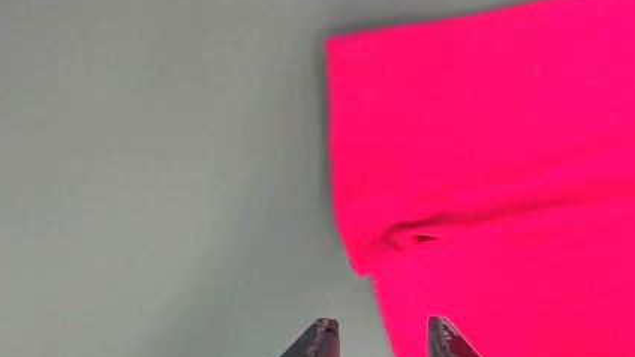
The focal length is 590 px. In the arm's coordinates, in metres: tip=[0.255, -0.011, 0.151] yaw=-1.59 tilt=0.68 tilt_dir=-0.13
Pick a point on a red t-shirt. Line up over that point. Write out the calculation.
Red t-shirt: pixel (610, 197)
Going straight down, the gripper lands at: (360, 245)
Offset right in the image ≈ 0.121 m
Offset up in the image ≈ 0.021 m
Image right, in the arm's axes = (cos(yaw), sin(yaw)) = (cos(-1.59), sin(-1.59)) = (-0.019, -1.000)
Image up, in the arm's axes = (-sin(yaw), cos(yaw)) = (1.000, -0.019)
Move = offset right × image right + offset up × image up = 0.121 × (-0.019, -1.000) + 0.021 × (1.000, -0.019) = (0.019, -0.121) m
Goal = tip + move = (0.255, -0.011) + (0.019, -0.121) = (0.274, -0.132) m
Distance to move = √(0.019² + (-0.121)²) = 0.122 m
Lined up before moving (within 0.02 m)? 0.122 ≥ 0.02, so no
